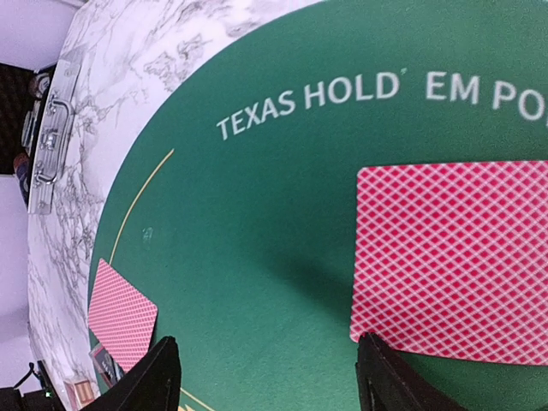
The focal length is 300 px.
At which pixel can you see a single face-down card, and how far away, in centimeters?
(454, 261), 7.8 centimeters

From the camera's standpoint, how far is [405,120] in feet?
0.298

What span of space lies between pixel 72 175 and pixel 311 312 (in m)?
0.293

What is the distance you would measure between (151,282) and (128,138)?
107 mm

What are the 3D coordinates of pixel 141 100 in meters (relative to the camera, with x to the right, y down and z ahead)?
(-0.091, -0.075, 0.193)

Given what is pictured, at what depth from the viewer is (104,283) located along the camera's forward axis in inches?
7.94

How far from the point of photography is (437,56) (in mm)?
84

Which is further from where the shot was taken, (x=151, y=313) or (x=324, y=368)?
(x=151, y=313)

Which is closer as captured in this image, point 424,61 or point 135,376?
point 135,376

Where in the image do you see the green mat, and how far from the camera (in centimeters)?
(258, 215), 12.5 centimeters

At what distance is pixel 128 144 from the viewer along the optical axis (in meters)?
0.198

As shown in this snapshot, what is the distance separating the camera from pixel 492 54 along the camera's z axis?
71mm

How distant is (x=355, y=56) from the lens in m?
0.102

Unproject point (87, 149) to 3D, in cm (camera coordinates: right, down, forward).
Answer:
(-17.6, -5.3, 25.0)

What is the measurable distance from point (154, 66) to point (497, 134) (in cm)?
20.8

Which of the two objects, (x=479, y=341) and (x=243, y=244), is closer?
(x=479, y=341)

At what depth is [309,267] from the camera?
109 mm

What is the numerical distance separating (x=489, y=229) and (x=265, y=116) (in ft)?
0.321

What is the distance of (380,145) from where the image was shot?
9.6cm
